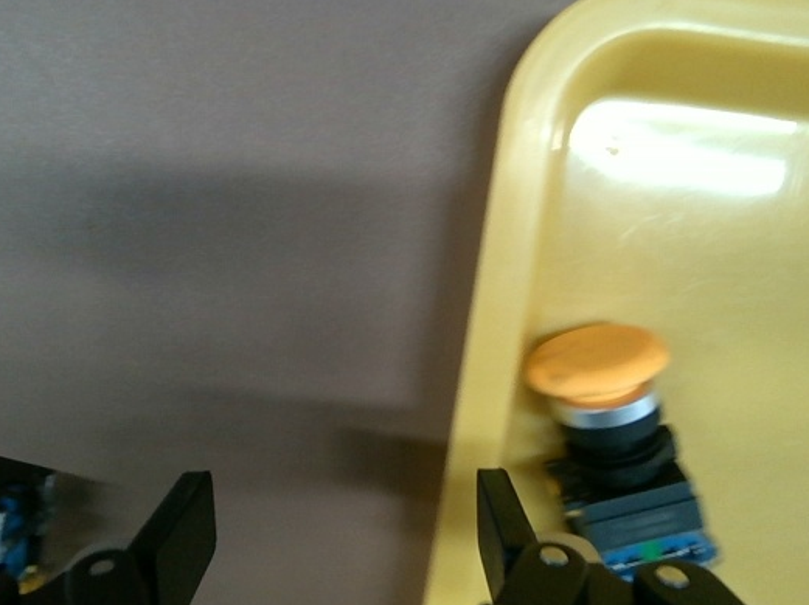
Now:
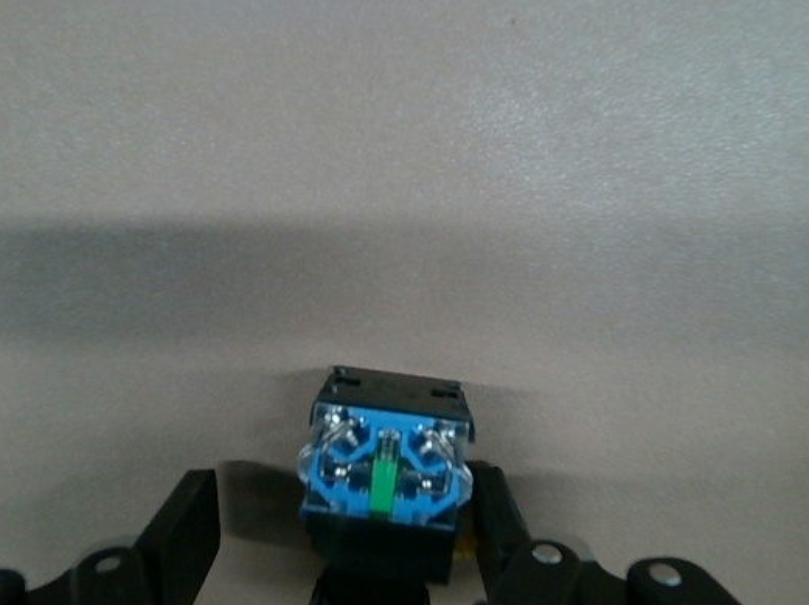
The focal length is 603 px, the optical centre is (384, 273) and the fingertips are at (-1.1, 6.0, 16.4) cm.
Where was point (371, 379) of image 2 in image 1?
out of view
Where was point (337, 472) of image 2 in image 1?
out of view
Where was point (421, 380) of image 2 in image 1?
[18, 469]
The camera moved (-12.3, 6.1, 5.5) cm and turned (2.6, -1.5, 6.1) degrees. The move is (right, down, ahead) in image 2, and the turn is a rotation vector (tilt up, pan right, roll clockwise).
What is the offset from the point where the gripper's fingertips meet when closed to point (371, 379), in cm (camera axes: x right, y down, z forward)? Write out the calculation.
In image 1: out of view, so can't triangulate
Estimated depth: about 14.4 cm
Right of the camera = (x - centre x) * depth / focal length = (371 - 384) * 14.4 / 603 = -0.3 cm
Down from the camera = (y - centre y) * depth / focal length = (379 - 273) * 14.4 / 603 = 2.5 cm
Offset = (right, down, depth) - fingertips = (-0.3, 2.5, 14.4) - (-1.1, 6.0, 16.4) = (0.8, -3.5, -2.0) cm
Between the fingers? no
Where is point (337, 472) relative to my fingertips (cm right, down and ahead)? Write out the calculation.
In image 1: out of view, so can't triangulate
Estimated depth: about 12.5 cm
Right of the camera = (x - centre x) * depth / focal length = (337 - 384) * 12.5 / 603 = -1.0 cm
Down from the camera = (y - centre y) * depth / focal length = (472 - 273) * 12.5 / 603 = 4.1 cm
Offset = (right, down, depth) - fingertips = (-1.0, 4.1, 12.5) - (-1.1, 6.0, 16.4) = (0.1, -1.9, -3.9) cm
Between the fingers? no
